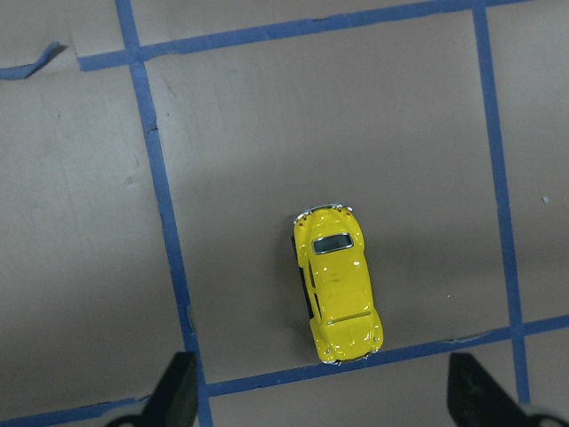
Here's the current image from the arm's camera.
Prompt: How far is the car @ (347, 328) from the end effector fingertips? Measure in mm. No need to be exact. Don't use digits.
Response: One hundred eighteen millimetres

